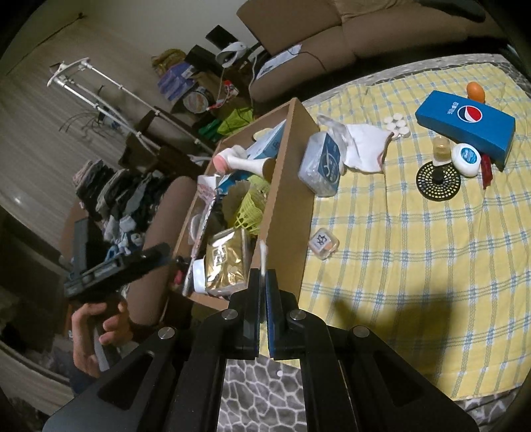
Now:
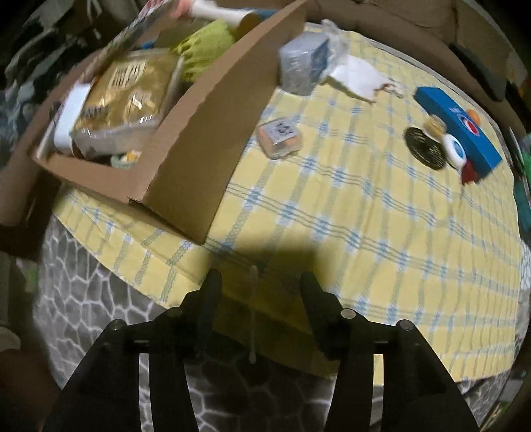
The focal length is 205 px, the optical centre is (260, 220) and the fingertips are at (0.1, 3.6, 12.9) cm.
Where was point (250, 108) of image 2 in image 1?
[301, 225]
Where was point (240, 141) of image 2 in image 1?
[302, 253]
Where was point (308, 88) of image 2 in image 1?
[333, 189]
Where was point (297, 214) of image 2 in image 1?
[342, 293]
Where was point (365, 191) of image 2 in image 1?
[385, 260]
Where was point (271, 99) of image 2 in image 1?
[314, 209]
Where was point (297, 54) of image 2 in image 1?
[311, 170]
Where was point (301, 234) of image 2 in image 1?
[346, 305]
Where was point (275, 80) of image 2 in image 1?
[311, 192]
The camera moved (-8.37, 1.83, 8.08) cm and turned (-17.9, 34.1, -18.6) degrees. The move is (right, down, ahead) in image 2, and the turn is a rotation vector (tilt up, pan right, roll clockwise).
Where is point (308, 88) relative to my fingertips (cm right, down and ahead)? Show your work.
Match in image 1: (333, 189)
Lens distortion: significant, but it mostly cancels in the depth
Without the rotation = (333, 189) rotated by (17.9, -34.1, 18.6) degrees = (227, 127)
Shift in x = 227 - 308 = -81 px
Pixels from centre = 227 - 260 = -33 px
Depth = (focal length · move right - pixels from centre · move ahead) / shift = (205 · (-8.37) - (-33) · 8.08) / (-81) = (-1715.85 - (-266.64)) / (-81) = -1449.21 / (-81) = 17.9 cm
Right of the camera ≈ 5.0 cm
Down from the camera ≈ -13.9 cm
Offset = (right, down, depth) - fingertips = (5.0, -13.9, 17.9) - (0.1, 3.6, 12.9) = (4.9, -17.5, 5.0) cm
If I closed now, would that point be between the fingertips? no
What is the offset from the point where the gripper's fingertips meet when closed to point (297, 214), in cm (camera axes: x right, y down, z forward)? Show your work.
Match in image 1: (342, 293)
Lens distortion: too large to triangulate
Depth by eye ≈ 13.9 cm
Right of the camera = (x - centre x) · depth / focal length = (297 - 260) · 13.9 / 205 = 2.5 cm
Down from the camera = (y - centre y) · depth / focal length = (214 - 220) · 13.9 / 205 = -0.4 cm
Offset = (right, down, depth) - fingertips = (2.5, -0.4, 13.9) - (0.1, 3.6, 12.9) = (2.4, -4.0, 1.0) cm
If I closed now, would that point be between the fingertips? no
